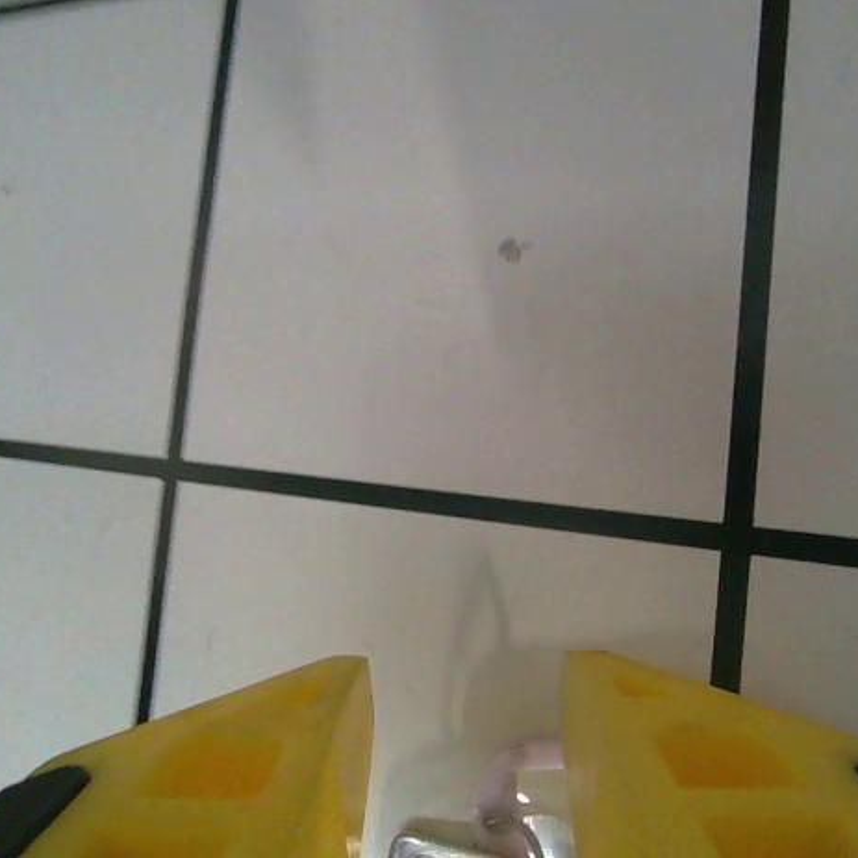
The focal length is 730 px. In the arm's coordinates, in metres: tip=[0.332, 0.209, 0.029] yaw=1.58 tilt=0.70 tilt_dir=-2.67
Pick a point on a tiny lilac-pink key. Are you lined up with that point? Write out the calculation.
Tiny lilac-pink key: at (488, 812)
Where the gripper would land, going straight down: (512, 664)
Offset right in the image ≈ -0.004 m
Offset up in the image ≈ -0.023 m
Image right, in the arm's axes = (cos(yaw), sin(yaw)) = (cos(1.58), sin(1.58)) = (-0.009, 1.000)
Image up, in the arm's axes = (-sin(yaw), cos(yaw)) = (-1.000, -0.009)
Move = offset right × image right + offset up × image up = -0.004 × (-0.009, 1.000) + (-0.023) × (-1.000, -0.009) = (0.023, -0.004) m
New position = tip + move = (0.332, 0.209) + (0.023, -0.004) = (0.355, 0.205) m
Distance to move = √(0.023² + (-0.004)²) = 0.023 m
Lined up (within 0.02 m)? 0.023 ≥ 0.02, so no
